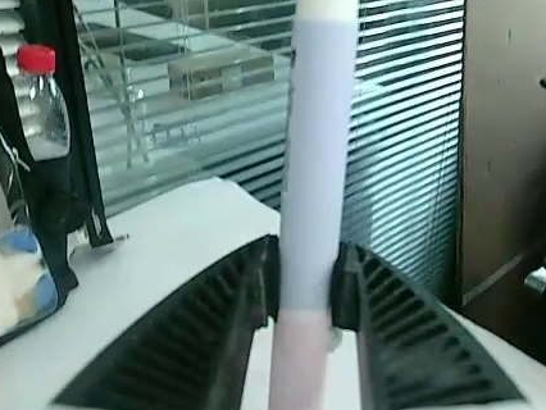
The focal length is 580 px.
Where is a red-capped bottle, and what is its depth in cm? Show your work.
Location: (45, 117)
Edge pixels: (34, 45), (50, 157)
Size in the image = sqrt((50 - 34)**2 + (157 - 45)**2) = 113 px
Physical size ~ 9.1 cm
Depth = focal length * physical size / size in the image = 580 * 9.1 / 113 = 46.7 cm
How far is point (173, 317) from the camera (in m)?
0.104
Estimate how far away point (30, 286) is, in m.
0.448
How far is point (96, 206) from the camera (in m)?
0.543
